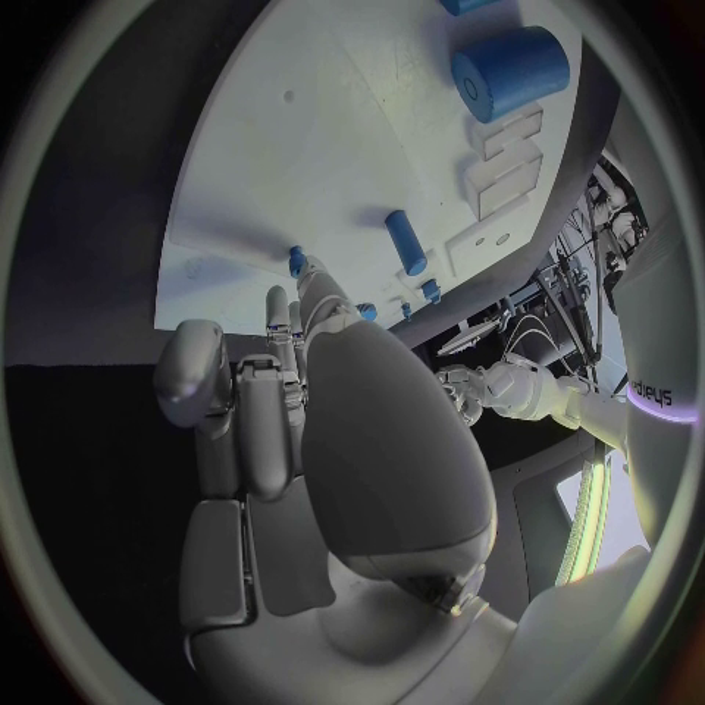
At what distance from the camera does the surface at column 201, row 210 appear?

I'd estimate 78 millimeters.

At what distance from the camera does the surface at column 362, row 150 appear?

I'd estimate 86 millimeters.

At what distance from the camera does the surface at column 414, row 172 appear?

I'd estimate 106 millimeters.

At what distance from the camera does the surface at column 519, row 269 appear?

I'd estimate 379 millimeters.

